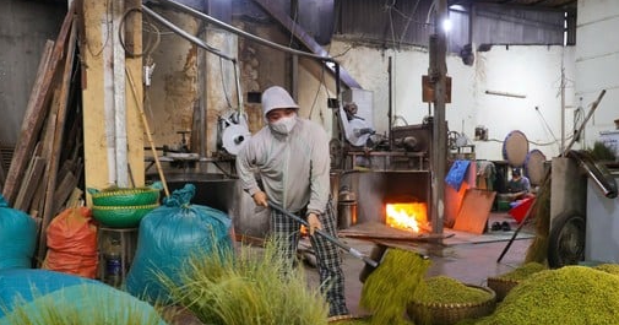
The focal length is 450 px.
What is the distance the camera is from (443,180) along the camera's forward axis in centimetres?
535

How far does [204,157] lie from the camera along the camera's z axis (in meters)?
6.80

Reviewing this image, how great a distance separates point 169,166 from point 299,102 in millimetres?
3519

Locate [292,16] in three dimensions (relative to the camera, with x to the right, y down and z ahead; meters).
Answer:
(-0.36, -3.04, 9.31)

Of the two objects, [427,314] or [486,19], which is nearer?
[427,314]

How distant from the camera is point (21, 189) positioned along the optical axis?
11.3 ft

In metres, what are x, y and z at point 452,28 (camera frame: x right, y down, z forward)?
(3.59, -3.34, 11.21)

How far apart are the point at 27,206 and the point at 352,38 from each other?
25.7 ft

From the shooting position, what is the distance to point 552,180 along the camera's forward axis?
12.7ft

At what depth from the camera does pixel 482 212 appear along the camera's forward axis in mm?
6593

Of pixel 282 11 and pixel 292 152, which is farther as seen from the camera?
pixel 282 11

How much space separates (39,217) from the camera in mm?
3437

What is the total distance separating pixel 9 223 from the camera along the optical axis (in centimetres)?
297

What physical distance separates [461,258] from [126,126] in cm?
366

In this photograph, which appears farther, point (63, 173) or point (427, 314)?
point (63, 173)

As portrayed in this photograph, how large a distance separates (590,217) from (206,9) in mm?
6945

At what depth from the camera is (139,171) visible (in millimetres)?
3685

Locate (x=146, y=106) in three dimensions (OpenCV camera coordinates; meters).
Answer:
(-2.65, -0.92, 7.23)

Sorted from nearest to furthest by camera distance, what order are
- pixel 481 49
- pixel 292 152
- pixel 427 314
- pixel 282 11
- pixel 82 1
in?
pixel 427 314
pixel 292 152
pixel 82 1
pixel 282 11
pixel 481 49

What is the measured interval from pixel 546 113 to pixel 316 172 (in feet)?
36.8

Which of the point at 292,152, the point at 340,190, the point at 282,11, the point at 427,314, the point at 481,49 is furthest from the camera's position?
the point at 481,49

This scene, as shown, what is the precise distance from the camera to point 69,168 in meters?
3.73

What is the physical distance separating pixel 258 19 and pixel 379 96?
330 cm
